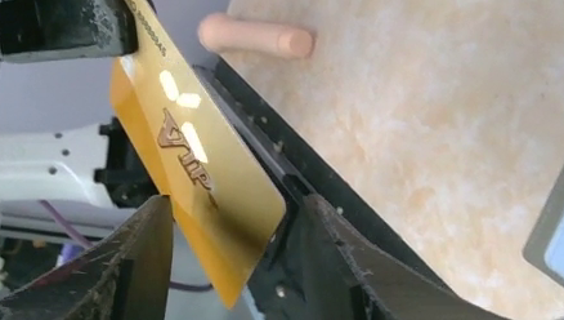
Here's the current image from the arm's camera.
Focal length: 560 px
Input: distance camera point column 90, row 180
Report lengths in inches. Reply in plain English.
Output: From the lens, point column 90, row 180 is about 18.9 inches away.
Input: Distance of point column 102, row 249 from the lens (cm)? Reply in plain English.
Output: From the viewpoint of this photo, point column 102, row 249 is 10.2 centimetres away.
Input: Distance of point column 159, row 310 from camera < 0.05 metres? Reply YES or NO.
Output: NO
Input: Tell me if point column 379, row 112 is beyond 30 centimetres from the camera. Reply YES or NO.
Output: YES
